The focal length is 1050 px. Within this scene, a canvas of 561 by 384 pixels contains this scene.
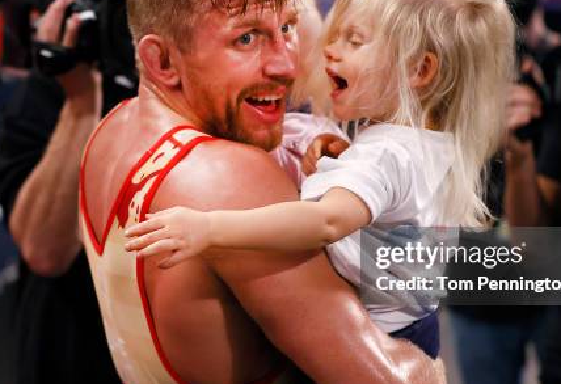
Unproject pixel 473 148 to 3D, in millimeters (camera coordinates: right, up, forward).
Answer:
(288, 65, 1565)

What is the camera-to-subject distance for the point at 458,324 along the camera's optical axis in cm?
331

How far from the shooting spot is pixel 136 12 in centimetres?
148

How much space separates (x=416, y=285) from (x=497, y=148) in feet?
1.03

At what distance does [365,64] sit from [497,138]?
25cm

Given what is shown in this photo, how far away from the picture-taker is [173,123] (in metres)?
1.45

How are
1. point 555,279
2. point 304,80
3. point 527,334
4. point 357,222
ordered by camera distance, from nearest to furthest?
point 357,222
point 304,80
point 555,279
point 527,334

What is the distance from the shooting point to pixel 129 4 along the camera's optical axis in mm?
1510

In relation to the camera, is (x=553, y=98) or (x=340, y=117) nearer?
(x=340, y=117)

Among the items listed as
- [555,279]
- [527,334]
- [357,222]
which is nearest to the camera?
[357,222]

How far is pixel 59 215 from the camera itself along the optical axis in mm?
2055

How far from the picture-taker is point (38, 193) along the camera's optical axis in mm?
2068

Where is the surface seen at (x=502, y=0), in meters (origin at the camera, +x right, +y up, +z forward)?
(0.33, 0.29, 1.57)

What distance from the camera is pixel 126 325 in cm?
151

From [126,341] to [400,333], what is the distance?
0.40 meters

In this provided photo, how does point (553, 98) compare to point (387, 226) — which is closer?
point (387, 226)

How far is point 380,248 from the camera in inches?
58.9

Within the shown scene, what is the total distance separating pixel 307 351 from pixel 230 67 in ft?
1.29

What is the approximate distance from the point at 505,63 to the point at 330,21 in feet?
0.89

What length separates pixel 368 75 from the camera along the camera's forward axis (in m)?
1.53

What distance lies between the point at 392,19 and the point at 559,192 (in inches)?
45.6

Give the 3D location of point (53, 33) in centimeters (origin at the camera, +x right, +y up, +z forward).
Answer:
(-42, 29, 194)

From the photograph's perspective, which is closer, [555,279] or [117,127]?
[117,127]
